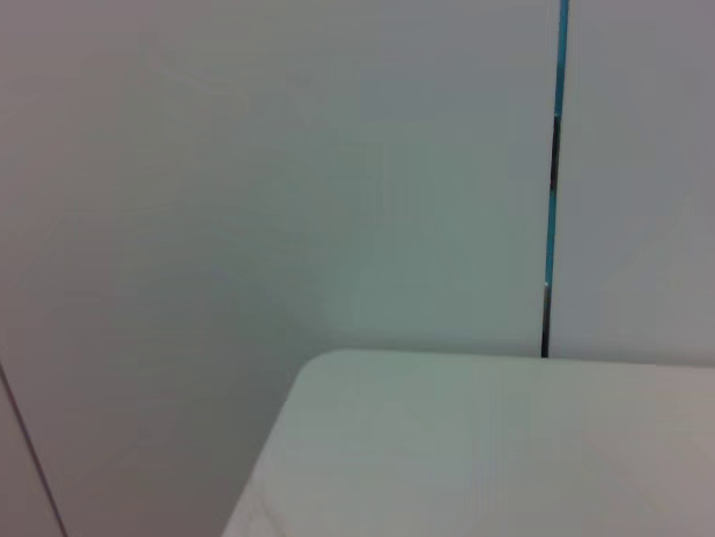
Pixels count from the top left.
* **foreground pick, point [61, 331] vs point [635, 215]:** Point [635, 215].
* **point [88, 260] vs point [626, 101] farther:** Point [88, 260].
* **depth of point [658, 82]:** 37 centimetres.
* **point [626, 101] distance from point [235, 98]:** 22 centimetres.
